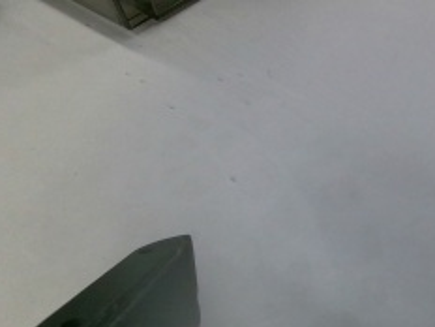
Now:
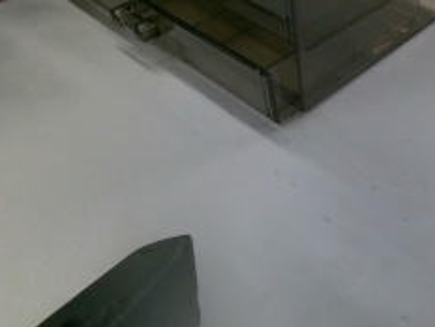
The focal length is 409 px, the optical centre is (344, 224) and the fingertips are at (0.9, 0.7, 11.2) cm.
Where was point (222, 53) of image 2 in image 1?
out of view
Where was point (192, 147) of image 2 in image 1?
[43, 56]
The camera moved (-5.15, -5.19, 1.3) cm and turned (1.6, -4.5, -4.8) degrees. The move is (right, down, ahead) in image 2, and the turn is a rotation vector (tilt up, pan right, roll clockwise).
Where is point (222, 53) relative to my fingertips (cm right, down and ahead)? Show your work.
Same point in image 1: out of view, so can't triangulate
Depth ≈ 20.0 cm
Right of the camera = (x - centre x) * depth / focal length = (222 - 344) * 20.0 / 409 = -6.0 cm
Down from the camera = (y - centre y) * depth / focal length = (53 - 224) * 20.0 / 409 = -8.4 cm
From the fingertips = (right, down, depth) - fingertips = (-6.0, -8.4, 20.0) - (0.9, 0.7, 11.2) = (-6.9, -9.1, 8.8) cm
Between the fingers? no
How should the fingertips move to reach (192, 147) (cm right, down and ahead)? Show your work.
Same point in image 1: (43, 56)
Lens distortion: small
With the camera's turn undone = (43, 56) rotated by (-1.6, 4.5, 4.8) degrees = (106, 56)
Parallax in y = 56 - 147 = -91 px
Pixels from centre = 56 - 224 = -168 px
Depth = (focal length * move down - pixels from centre * move ahead) / parallax = (409 * (-5.19) - (-168) * 1.3) / (-91) = (-2122.71 - (-218.4)) / (-91) = -1904.31 / (-91) = 20.9 cm
Right of the camera = (x - centre x) * depth / focal length = (192 - 344) * 20.9 / 409 = -7.8 cm
Down from the camera = (y - centre y) * depth / focal length = (147 - 224) * 20.9 / 409 = -3.9 cm
From the fingertips = (right, down, depth) - fingertips = (-7.8, -3.9, 20.9) - (0.9, 0.7, 11.2) = (-8.7, -4.6, 9.7) cm
Between the fingers? no
